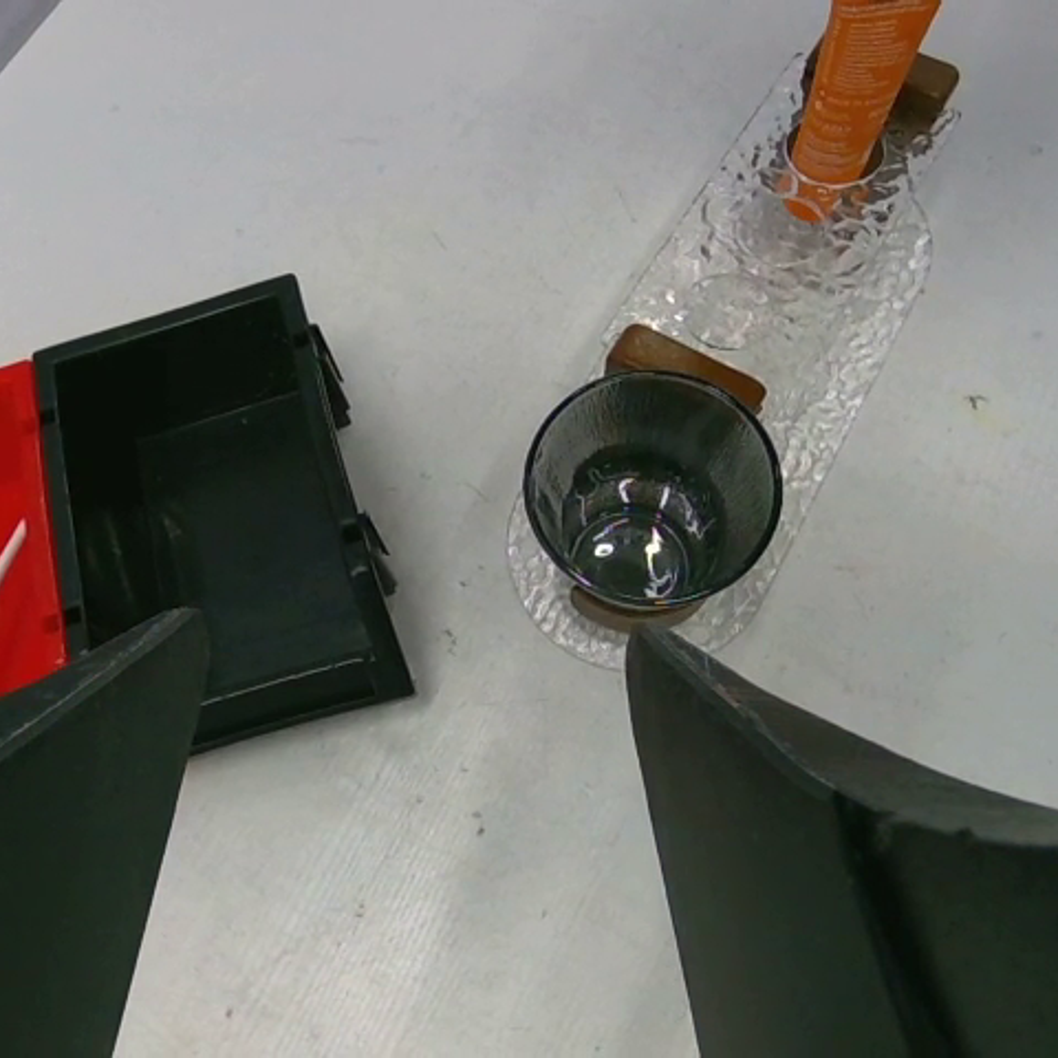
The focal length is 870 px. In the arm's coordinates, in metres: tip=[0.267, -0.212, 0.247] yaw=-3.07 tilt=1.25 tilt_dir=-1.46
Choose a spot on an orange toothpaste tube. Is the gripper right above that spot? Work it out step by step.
Orange toothpaste tube: at (873, 38)
Where the gripper would land: (505, 773)
Offset right in the picture ≈ 0.145 m
Offset up in the picture ≈ 0.240 m
Picture right, in the arm's axes = (cos(yaw), sin(yaw)) = (cos(-3.07), sin(-3.07)) = (-0.997, -0.072)
Picture up, in the arm's axes = (-sin(yaw), cos(yaw)) = (0.072, -0.997)
Move = offset right × picture right + offset up × picture up = 0.145 × (-0.997, -0.072) + 0.240 × (0.072, -0.997) = (-0.127, -0.250) m
Target = tip + move = (0.267, -0.212) + (-0.127, -0.250) = (0.140, -0.462) m
Length of the move = √((-0.127)² + (-0.250)²) = 0.280 m
Lined up (within 0.02 m)? 0.280 ≥ 0.02, so no
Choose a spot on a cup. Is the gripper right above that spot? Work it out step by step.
Cup: at (653, 479)
Where the gripper would land: (505, 773)
Offset right in the picture ≈ 0.064 m
Offset up in the picture ≈ 0.105 m
Picture right, in the arm's axes = (cos(yaw), sin(yaw)) = (cos(-3.07), sin(-3.07)) = (-0.997, -0.072)
Picture up, in the arm's axes = (-sin(yaw), cos(yaw)) = (0.072, -0.997)
Move = offset right × picture right + offset up × picture up = 0.064 × (-0.997, -0.072) + 0.105 × (0.072, -0.997) = (-0.056, -0.109) m
Target = tip + move = (0.267, -0.212) + (-0.056, -0.109) = (0.211, -0.321) m
Length of the move = √((-0.056)² + (-0.109)²) = 0.123 m
Lined up (within 0.02 m)? 0.123 ≥ 0.02, so no
